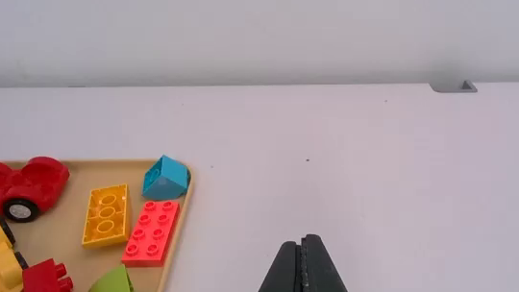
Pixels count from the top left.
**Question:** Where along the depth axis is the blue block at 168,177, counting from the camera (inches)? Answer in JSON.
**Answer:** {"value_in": 13.8}

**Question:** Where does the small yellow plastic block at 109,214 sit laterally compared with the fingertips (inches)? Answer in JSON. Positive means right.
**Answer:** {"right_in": -6.4}

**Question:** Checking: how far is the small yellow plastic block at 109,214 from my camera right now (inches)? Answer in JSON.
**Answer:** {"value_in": 12.5}

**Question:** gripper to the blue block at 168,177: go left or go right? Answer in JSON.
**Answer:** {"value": "left"}

